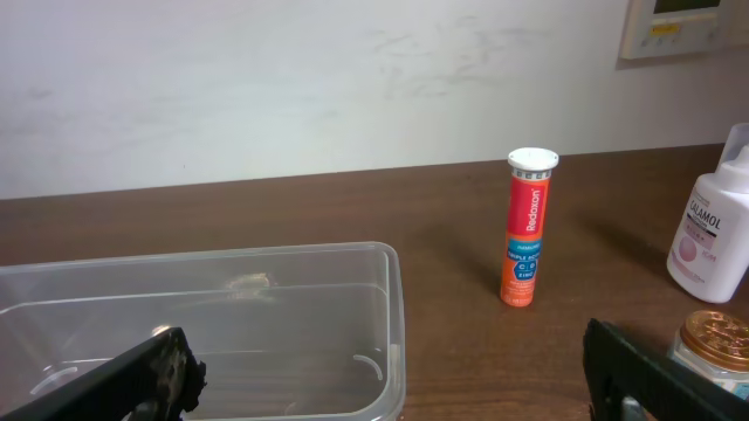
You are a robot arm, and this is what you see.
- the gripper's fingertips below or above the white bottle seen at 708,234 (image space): below
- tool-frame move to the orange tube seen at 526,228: right: 11.9 centimeters, down: 6.4 centimeters, forward: 19.0 centimeters
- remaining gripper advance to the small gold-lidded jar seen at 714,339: 10.3 centimeters
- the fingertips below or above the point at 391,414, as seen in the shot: above
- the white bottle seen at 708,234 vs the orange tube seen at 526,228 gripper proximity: the orange tube
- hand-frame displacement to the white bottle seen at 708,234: right: 26.6 centimeters, down: 7.1 centimeters, forward: 19.3 centimeters
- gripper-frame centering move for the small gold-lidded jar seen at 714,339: right: 20.5 centimeters, down: 9.4 centimeters
